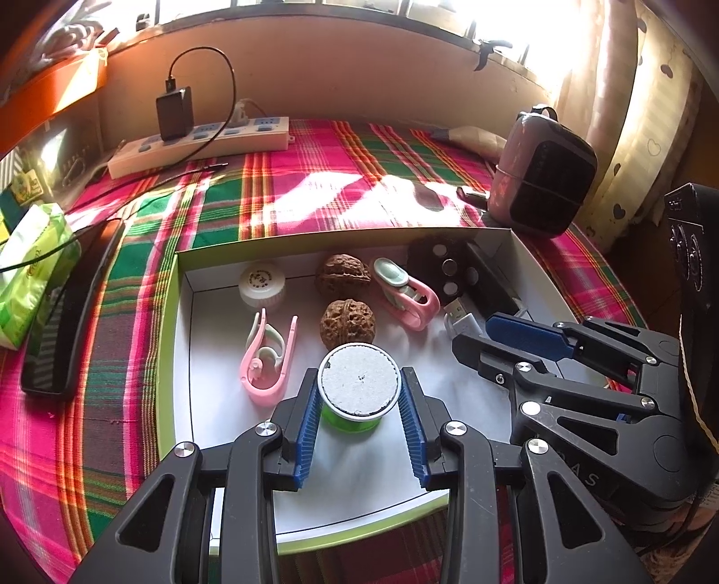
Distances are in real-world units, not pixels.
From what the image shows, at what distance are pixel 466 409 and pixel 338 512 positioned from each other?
88mm

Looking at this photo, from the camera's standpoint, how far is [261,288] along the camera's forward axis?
0.14 meters

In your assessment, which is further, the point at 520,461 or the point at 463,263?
the point at 463,263

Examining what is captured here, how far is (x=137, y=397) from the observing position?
0.11 meters

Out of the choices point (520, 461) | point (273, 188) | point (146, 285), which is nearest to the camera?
point (520, 461)

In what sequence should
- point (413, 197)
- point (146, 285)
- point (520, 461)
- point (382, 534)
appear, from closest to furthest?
point (520, 461) → point (382, 534) → point (146, 285) → point (413, 197)

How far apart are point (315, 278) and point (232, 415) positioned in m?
0.09

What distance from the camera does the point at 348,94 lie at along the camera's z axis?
0.37m

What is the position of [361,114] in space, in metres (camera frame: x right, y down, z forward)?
(0.003, -0.340, 0.408)

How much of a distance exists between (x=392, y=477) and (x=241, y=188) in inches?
10.06

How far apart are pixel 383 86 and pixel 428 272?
411 millimetres

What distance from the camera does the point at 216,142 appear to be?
25.4cm

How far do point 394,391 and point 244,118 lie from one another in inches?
14.30

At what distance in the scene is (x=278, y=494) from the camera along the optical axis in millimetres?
100

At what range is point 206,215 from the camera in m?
0.20

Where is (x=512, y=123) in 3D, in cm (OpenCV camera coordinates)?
(33.8, -40.1, 44.2)

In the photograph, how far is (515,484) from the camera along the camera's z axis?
0.06 metres

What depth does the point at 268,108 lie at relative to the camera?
1.184 ft

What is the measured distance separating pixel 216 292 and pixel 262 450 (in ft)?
0.38

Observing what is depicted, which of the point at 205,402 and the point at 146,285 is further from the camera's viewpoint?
the point at 146,285

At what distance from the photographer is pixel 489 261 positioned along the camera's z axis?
17.8 centimetres

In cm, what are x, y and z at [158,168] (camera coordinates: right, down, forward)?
(-24.8, -16.9, 24.5)
